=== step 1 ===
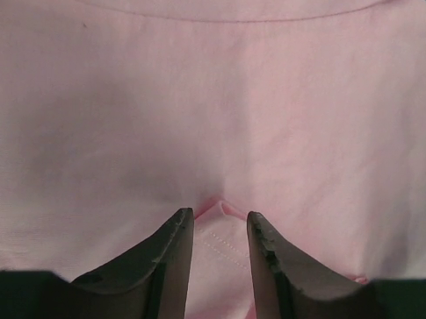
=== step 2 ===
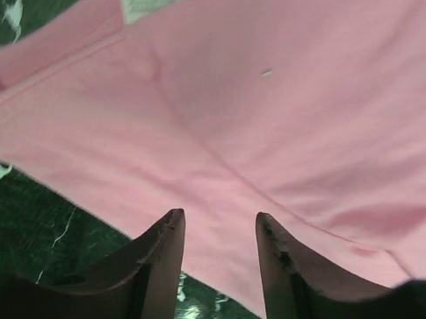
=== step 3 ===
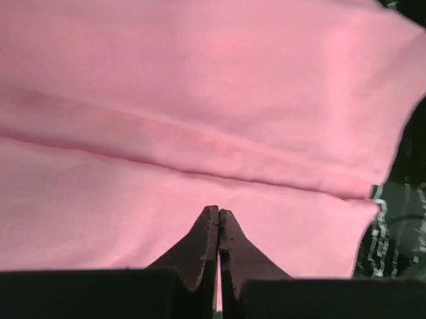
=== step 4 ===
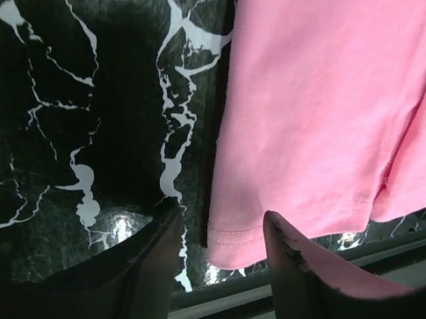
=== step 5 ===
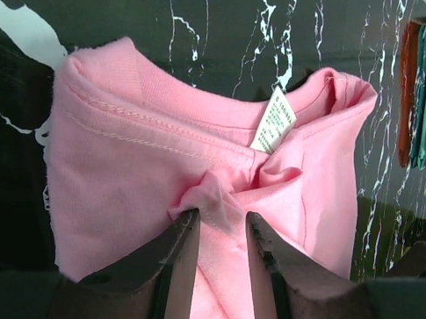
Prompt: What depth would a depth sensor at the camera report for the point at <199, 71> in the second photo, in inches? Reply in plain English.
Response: The camera's distance to the point at <199, 71> in the second photo comes out to 7.2 in.

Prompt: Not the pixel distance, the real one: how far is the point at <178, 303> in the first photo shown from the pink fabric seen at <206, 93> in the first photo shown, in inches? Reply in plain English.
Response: distance from the point at <178, 303> in the first photo shown to the pink fabric seen at <206, 93> in the first photo shown is roughly 3.5 in

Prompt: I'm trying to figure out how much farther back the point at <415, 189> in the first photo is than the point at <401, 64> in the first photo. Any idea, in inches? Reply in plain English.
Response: Seen from the camera, the point at <415, 189> in the first photo lies further off than the point at <401, 64> in the first photo by about 1.2 in.

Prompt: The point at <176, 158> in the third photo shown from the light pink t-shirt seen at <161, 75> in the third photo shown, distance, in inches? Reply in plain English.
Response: The real-world distance between the point at <176, 158> in the third photo shown and the light pink t-shirt seen at <161, 75> in the third photo shown is approximately 1.8 in.

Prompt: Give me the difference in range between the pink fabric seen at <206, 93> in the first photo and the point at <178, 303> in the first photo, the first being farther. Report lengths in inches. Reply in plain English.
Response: Relative to the point at <178, 303> in the first photo, the pink fabric seen at <206, 93> in the first photo is further back by 2.1 in.

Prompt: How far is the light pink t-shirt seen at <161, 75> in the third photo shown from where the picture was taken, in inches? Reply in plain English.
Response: The camera sees the light pink t-shirt seen at <161, 75> in the third photo shown at a depth of 6.7 in.

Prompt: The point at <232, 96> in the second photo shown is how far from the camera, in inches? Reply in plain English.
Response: The camera sees the point at <232, 96> in the second photo shown at a depth of 7.5 in.

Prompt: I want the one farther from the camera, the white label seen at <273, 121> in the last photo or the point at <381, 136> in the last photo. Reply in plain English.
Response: Between the point at <381, 136> in the last photo and the white label seen at <273, 121> in the last photo, the one that lies farther from the camera is the point at <381, 136> in the last photo.

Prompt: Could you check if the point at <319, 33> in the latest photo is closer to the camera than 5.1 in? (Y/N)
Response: N.

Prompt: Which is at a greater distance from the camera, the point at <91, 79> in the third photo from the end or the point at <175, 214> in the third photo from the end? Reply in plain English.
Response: Checking the point at <91, 79> in the third photo from the end against the point at <175, 214> in the third photo from the end, the farther from the camera turns out to be the point at <175, 214> in the third photo from the end.

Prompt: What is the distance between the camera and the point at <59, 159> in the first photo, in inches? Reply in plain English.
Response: From where the picture was taken, the point at <59, 159> in the first photo is about 5.4 in away.

